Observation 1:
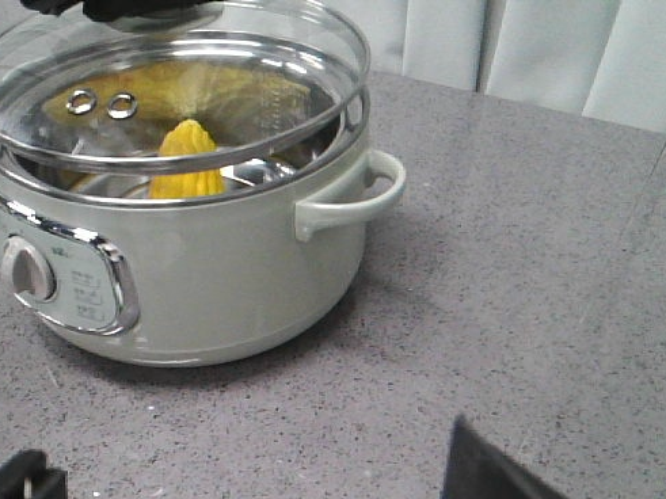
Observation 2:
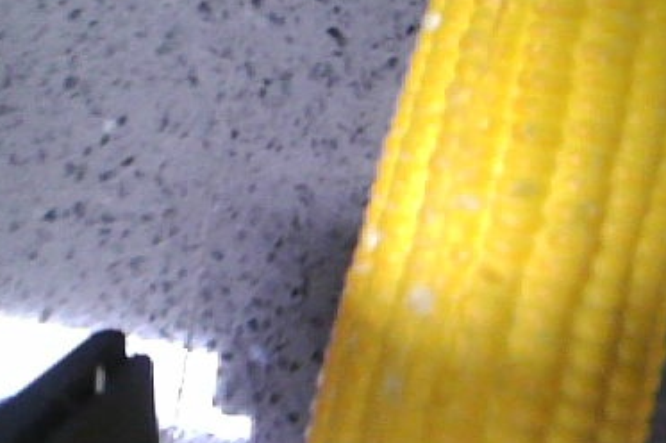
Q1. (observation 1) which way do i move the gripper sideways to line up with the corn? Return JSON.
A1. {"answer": "left"}

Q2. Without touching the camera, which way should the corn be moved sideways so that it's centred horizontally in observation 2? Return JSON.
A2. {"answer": "left"}

